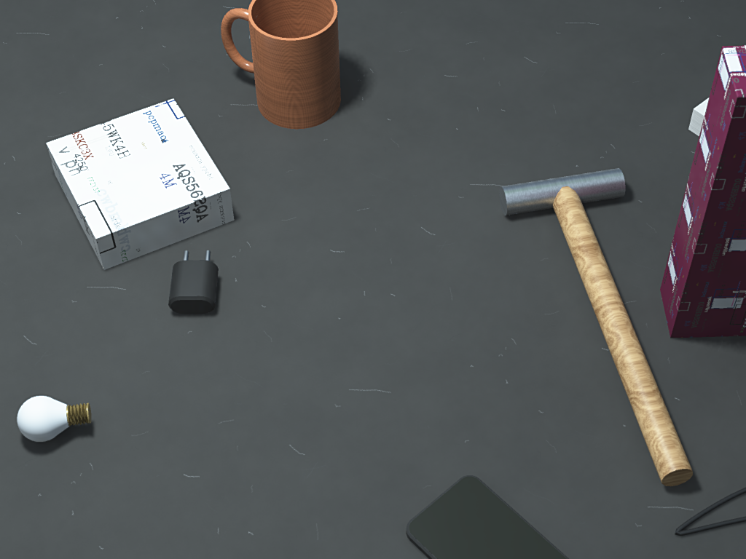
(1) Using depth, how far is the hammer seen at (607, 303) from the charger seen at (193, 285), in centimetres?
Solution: Around 34.7 cm
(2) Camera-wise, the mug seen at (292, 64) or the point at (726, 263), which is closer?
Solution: The point at (726, 263)
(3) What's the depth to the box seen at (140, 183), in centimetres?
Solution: Around 115.9 cm
